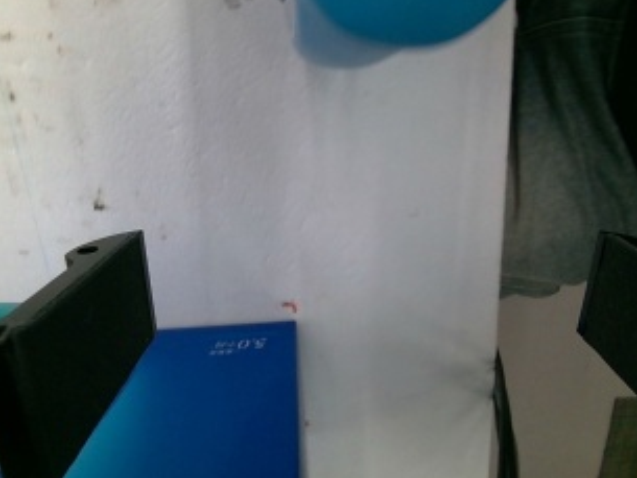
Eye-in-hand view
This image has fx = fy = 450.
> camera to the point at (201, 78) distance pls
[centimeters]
26.3 centimeters or so.
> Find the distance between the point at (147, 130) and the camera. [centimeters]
I'd estimate 26.9 centimeters.
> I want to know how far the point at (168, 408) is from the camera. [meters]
Depth: 0.224 meters.
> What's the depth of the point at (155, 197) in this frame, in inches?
I'd say 11.0 inches.
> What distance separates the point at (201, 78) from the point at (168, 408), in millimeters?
The distance is about 181 millimeters.
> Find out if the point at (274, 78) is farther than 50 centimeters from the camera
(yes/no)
No
